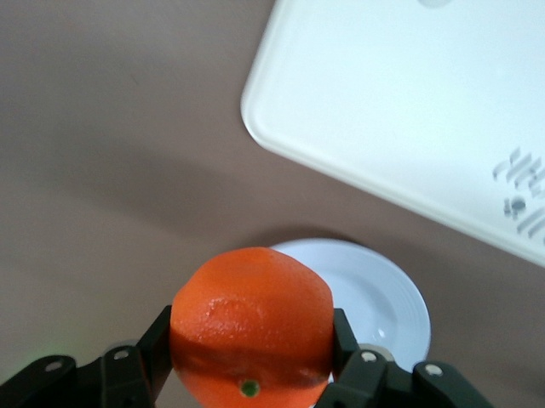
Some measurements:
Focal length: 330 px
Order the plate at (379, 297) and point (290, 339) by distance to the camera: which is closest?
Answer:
Looks like point (290, 339).
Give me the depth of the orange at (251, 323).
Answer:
Depth: 119 mm.
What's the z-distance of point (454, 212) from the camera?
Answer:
I'd estimate 308 mm.
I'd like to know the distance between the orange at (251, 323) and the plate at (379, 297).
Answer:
Approximately 247 mm.
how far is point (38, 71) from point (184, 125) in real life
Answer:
It's about 144 mm.
